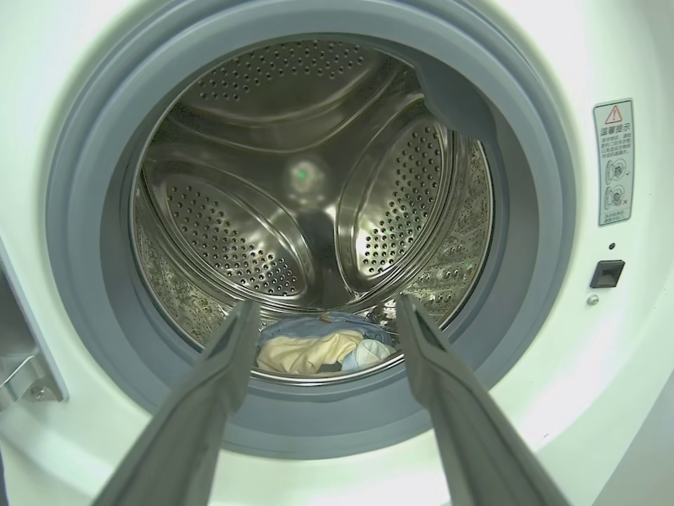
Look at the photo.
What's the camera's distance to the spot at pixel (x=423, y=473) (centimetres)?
32 centimetres.
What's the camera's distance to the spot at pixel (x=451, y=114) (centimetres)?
25 centimetres.
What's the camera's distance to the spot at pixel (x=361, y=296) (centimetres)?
66 centimetres.
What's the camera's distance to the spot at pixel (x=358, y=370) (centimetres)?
38 centimetres.
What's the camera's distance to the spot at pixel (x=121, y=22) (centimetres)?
15 centimetres.
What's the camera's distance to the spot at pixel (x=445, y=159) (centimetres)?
58 centimetres.
